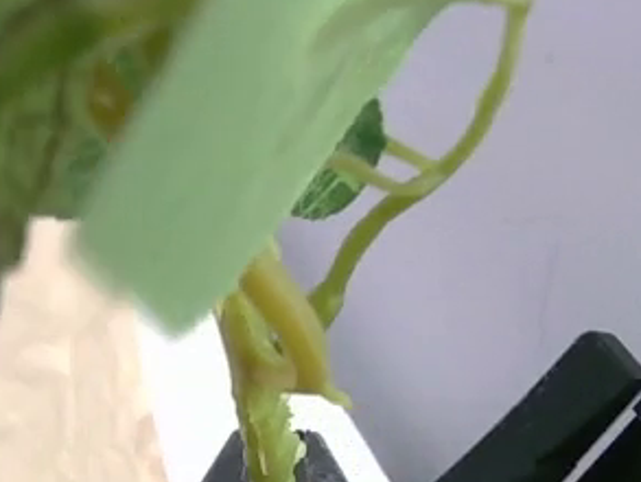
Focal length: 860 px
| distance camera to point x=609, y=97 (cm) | 70.0 |
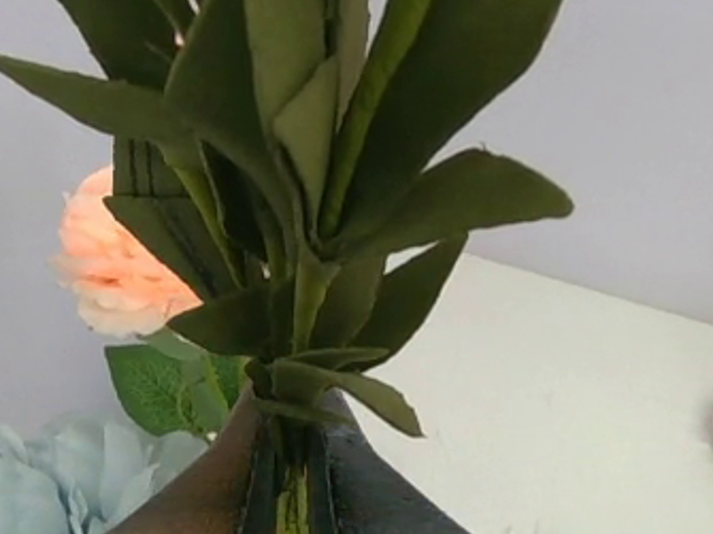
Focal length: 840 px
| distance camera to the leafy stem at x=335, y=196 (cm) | 10.4 |
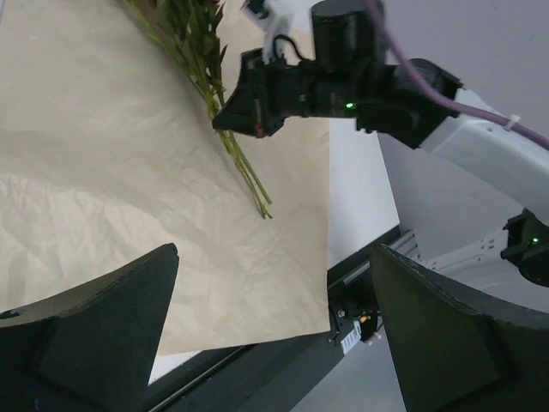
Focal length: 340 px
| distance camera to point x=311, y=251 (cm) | 62.0 |
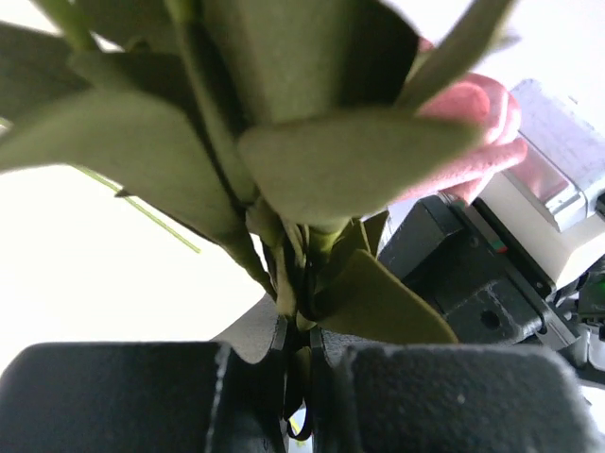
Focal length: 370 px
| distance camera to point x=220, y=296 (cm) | 51.2 |
